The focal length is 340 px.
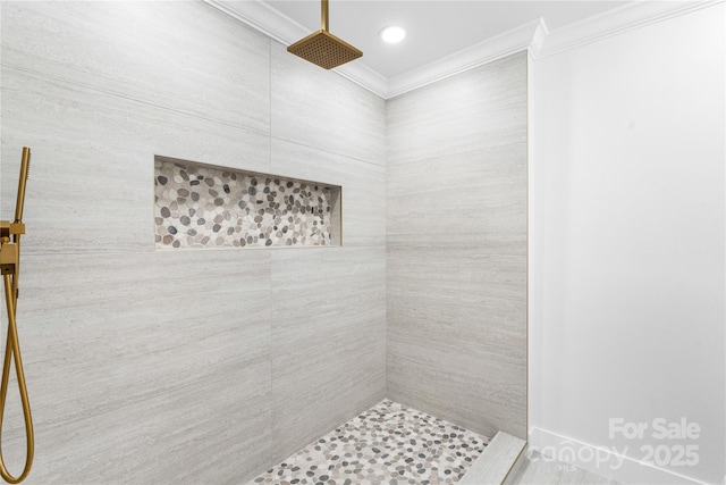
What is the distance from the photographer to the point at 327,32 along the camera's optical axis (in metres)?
1.15

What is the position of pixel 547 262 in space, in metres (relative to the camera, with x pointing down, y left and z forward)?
(0.12, -1.05, 1.96)

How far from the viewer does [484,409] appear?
2039 millimetres

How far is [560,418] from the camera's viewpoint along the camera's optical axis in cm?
193

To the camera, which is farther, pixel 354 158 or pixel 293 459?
pixel 354 158

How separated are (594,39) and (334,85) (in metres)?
1.41

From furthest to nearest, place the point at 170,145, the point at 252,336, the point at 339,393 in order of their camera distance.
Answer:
the point at 339,393, the point at 252,336, the point at 170,145

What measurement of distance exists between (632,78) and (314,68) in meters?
1.63

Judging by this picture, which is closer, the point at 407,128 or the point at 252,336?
the point at 252,336

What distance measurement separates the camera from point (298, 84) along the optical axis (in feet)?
6.07

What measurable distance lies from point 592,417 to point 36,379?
2.42 metres

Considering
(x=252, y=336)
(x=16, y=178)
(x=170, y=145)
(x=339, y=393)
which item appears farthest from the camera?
(x=339, y=393)

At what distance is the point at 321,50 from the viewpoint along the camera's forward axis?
1.25 m

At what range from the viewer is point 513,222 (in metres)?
1.91

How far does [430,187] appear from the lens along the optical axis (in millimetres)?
2236

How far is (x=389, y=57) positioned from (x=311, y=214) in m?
1.08

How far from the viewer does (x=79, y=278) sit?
3.75 ft

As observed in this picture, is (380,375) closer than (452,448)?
No

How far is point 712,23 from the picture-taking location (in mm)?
1532

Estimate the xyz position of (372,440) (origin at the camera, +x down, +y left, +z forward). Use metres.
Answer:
(1.13, -0.06, 1.98)

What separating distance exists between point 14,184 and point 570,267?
2353 mm

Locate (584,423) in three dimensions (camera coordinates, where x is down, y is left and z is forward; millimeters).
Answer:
(974, -1198, 1862)

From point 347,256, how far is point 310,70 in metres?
1.09
